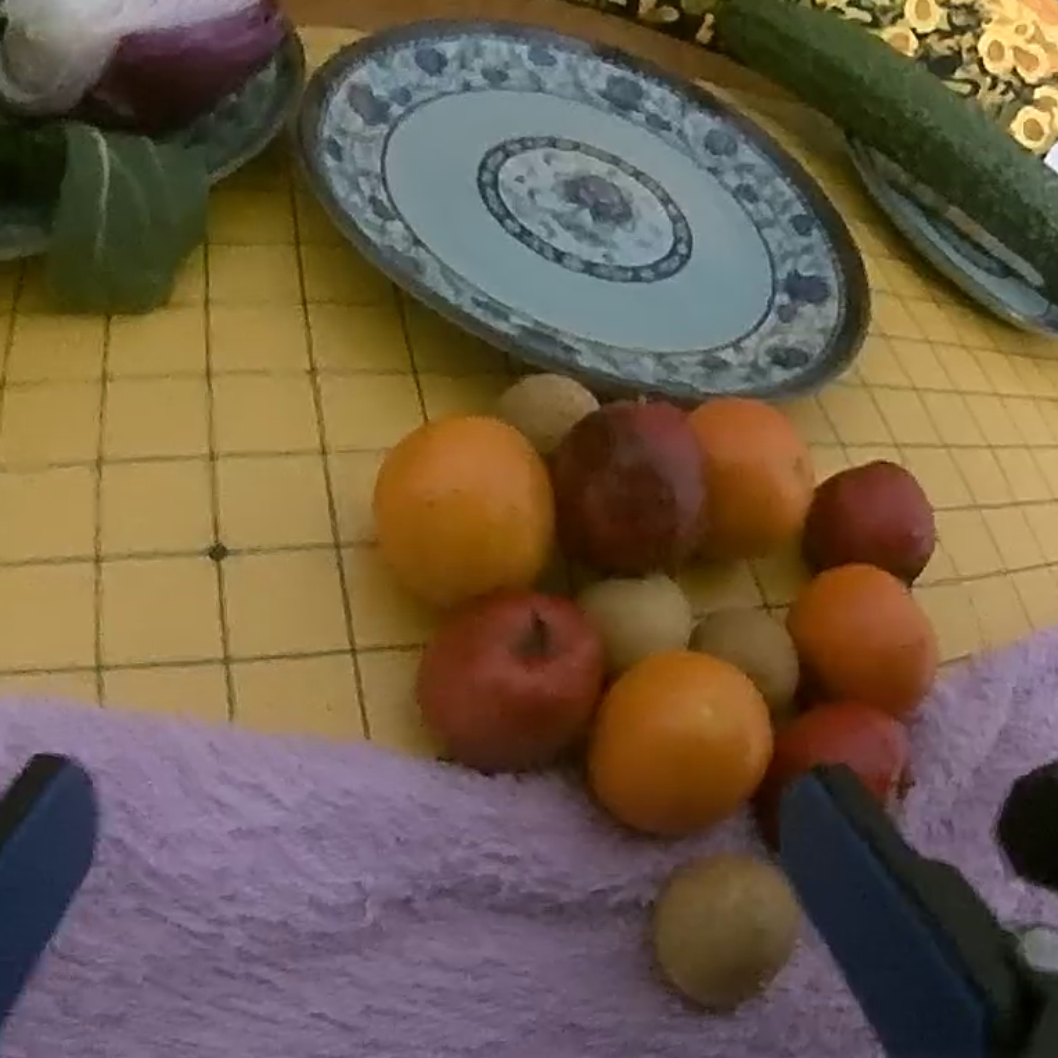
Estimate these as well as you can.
Input: Which way in the image, up or down, should the robot move the round red apple at (857, 738) to put it at the long bumpy green cucumber at (896, 107)?
Output: up
Input: Seen in the photo, is the long bumpy green cucumber at (896, 107) positioned left or right of the small red apple at (511, 669)?
Output: right
Input: Which way, left or right, should the large patterned plate at (557, 194) be dragged across the image to reach the round red apple at (857, 738)?
Output: right
Input: In terms of distance from the camera, is the large patterned plate at (557, 194) closer or farther than the small red apple at (511, 669)?
Output: farther
Input: Toward the long bumpy green cucumber at (896, 107): does the round red apple at (857, 738) go closer to the camera or farther from the camera?
Output: farther
Input: To head to the large patterned plate at (557, 194), should the round red apple at (857, 738) move down or up in the image?
Output: up
Input: To reach the long bumpy green cucumber at (896, 107), which vertical direction in the picture must the small red apple at (511, 669) travel?
Output: up
Input: Is the small red apple at (511, 669) narrow enough for gripper fingers that max out at 2 cm?
Output: no
